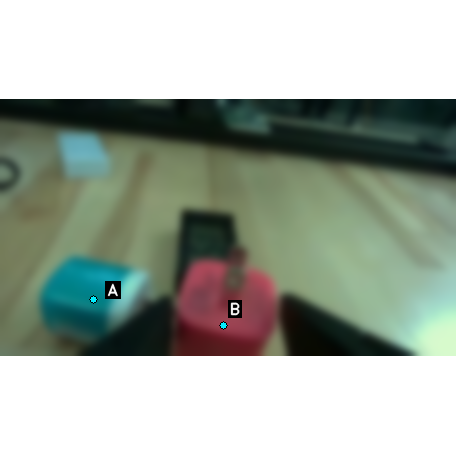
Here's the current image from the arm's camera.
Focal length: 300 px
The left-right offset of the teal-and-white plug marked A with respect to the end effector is 52 millimetres left.
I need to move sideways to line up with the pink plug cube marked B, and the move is 5 millimetres left.
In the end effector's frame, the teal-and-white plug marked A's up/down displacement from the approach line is 4 millimetres up.
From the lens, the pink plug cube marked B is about 96 millimetres away.
